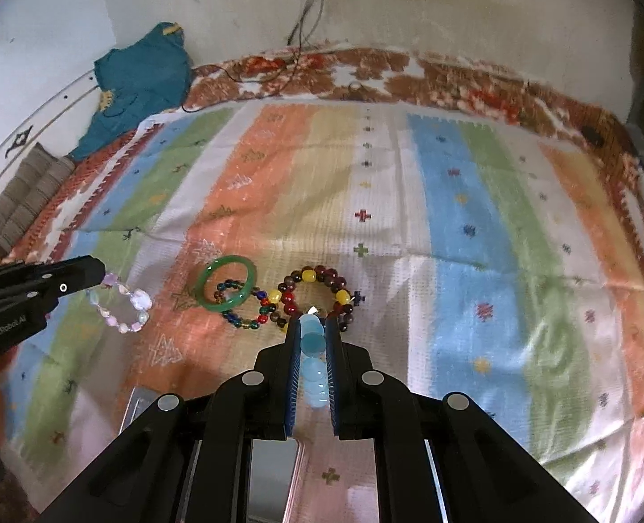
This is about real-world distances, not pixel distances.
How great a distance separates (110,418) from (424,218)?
1.452 ft

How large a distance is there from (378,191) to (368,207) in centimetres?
3.5

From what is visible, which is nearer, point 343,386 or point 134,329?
point 343,386

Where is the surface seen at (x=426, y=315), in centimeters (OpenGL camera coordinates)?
(10.4, -5.4, -25.6)

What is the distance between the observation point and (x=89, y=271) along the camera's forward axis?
0.436 feet

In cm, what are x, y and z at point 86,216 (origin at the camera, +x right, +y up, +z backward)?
(-47.7, 9.2, -39.8)

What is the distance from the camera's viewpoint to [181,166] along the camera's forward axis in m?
0.439

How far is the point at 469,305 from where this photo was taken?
10.11 inches

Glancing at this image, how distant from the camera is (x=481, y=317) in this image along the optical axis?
0.249 m

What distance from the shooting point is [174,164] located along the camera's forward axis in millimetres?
449

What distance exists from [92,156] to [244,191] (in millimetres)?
621

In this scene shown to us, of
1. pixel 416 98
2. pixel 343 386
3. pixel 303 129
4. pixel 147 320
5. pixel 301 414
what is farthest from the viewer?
pixel 416 98

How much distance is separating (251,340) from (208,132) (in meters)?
0.466

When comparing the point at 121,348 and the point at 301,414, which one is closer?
the point at 301,414

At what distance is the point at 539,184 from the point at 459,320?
1.180 feet

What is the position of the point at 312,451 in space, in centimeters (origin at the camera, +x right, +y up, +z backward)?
(-0.8, -16.1, -19.1)

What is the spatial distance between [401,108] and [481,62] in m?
0.441

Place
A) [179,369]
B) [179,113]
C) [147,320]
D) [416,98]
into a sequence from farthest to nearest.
[179,113], [416,98], [147,320], [179,369]

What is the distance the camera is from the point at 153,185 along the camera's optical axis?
41.7 centimetres

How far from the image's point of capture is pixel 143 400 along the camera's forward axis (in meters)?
0.168

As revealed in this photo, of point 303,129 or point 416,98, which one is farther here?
point 416,98

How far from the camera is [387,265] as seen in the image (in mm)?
290

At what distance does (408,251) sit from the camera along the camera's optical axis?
299mm
